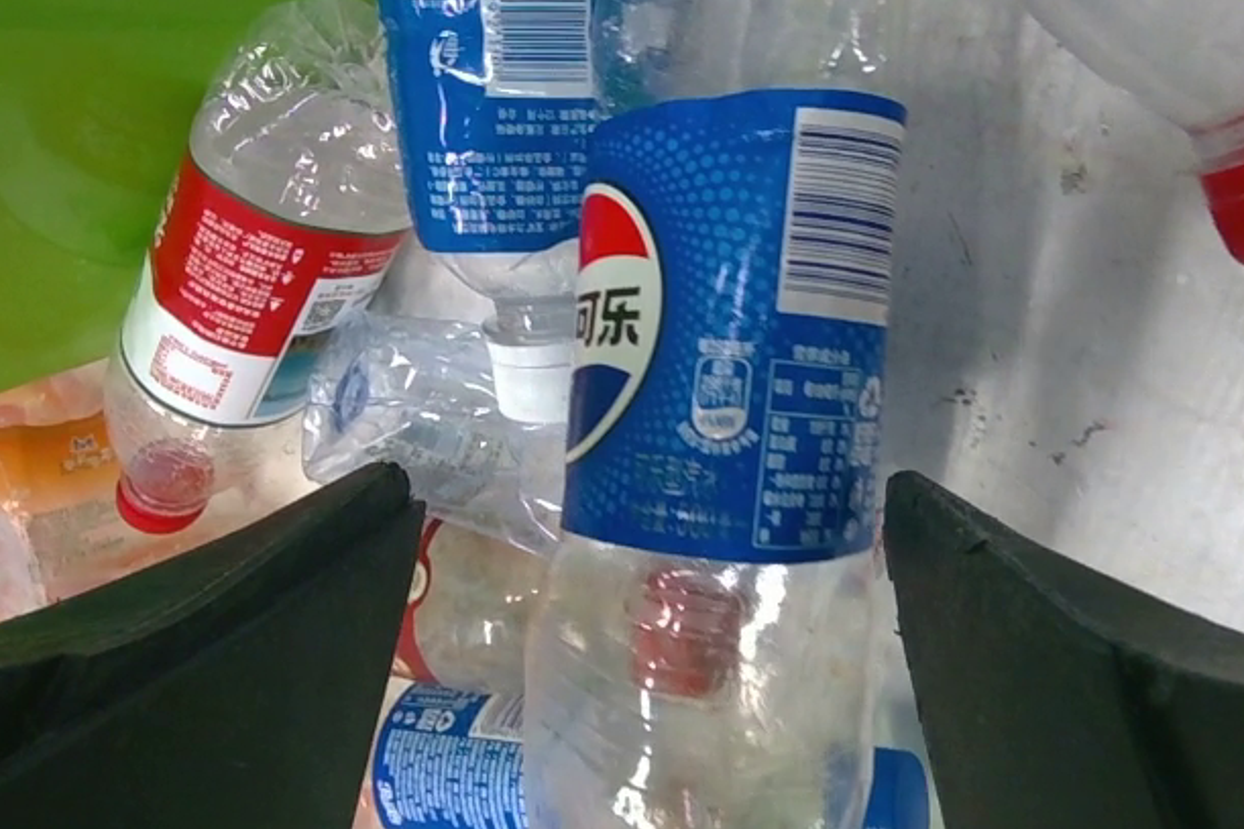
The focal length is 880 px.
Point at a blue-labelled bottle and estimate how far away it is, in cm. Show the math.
Location: (701, 658)
Edge pixels: (574, 361), (883, 377)
Apparent size = √((883 - 574)² + (377 - 361)²) = 309 px
True size ≈ 5.4 cm
Distance = focal length × true size / apparent size = 880 × 5.4 / 309 = 15.4 cm
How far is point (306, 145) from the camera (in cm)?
21.7
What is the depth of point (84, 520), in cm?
37.2
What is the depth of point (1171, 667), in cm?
6.6
